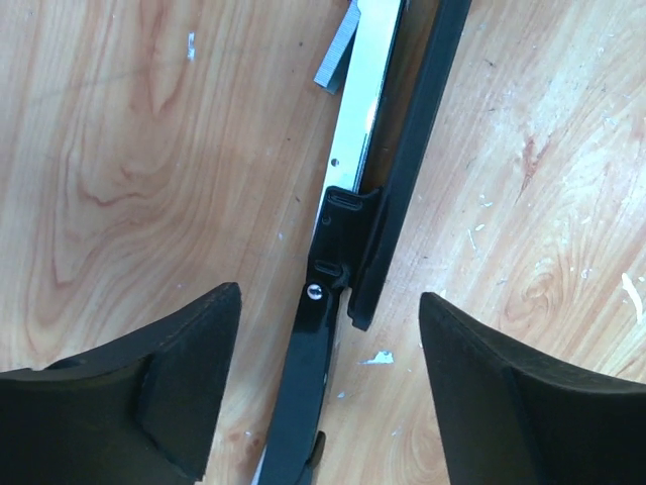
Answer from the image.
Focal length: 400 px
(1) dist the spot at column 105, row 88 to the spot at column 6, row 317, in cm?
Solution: 10.7 centimeters
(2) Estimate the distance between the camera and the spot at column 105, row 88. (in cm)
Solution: 14.7 centimeters
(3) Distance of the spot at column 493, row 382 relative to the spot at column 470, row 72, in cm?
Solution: 13.2 centimeters
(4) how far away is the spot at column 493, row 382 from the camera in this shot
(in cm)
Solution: 7.9 centimeters
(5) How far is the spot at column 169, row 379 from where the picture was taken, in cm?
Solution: 8.6 centimeters
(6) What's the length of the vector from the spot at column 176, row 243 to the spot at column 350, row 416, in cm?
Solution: 12.4 centimeters
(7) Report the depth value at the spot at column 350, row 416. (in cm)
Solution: 20.5 centimeters
